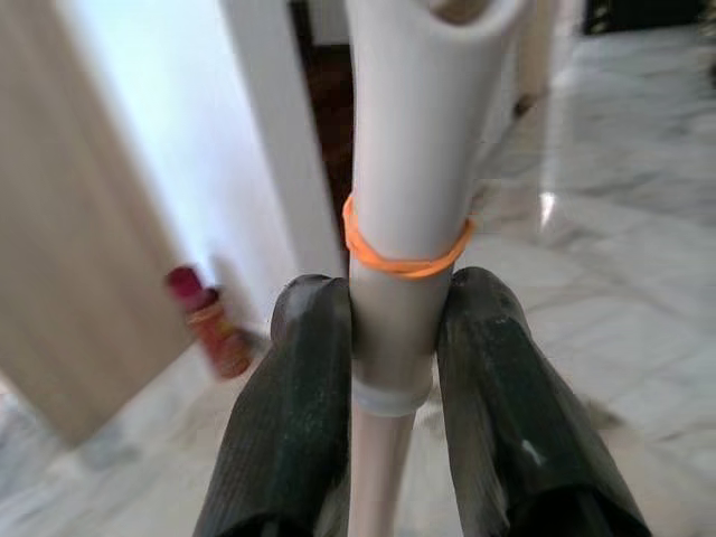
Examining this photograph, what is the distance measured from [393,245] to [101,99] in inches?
43.42

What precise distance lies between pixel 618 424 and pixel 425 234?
1005 mm

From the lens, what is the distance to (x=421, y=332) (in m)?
0.090

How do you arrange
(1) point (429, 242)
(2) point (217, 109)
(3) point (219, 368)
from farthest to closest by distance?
(3) point (219, 368), (2) point (217, 109), (1) point (429, 242)

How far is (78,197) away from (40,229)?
99 mm

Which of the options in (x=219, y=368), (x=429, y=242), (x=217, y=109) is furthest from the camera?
(x=219, y=368)

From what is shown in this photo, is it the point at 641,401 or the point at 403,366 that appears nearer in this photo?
the point at 403,366

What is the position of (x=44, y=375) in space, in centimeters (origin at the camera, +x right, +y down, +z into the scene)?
(-67.1, 23.4, 96.7)

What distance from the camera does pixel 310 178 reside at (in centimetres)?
93.3

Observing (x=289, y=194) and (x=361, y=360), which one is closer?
(x=361, y=360)

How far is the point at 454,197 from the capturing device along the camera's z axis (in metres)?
0.071

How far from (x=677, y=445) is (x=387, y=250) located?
1026 mm

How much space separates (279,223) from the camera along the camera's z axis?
912 millimetres

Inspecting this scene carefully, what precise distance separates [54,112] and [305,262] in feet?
1.880

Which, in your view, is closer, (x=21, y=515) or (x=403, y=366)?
(x=403, y=366)

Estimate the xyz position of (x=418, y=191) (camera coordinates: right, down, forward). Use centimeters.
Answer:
(0.9, -1.1, 6.8)

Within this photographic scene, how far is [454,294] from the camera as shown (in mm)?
90

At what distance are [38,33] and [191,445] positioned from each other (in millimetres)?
877

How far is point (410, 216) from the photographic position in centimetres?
7.1

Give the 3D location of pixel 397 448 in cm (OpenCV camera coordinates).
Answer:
(1.0, 4.9, 12.1)

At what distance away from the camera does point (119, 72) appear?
897 millimetres

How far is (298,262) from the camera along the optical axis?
953 millimetres

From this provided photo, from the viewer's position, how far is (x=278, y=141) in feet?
2.791
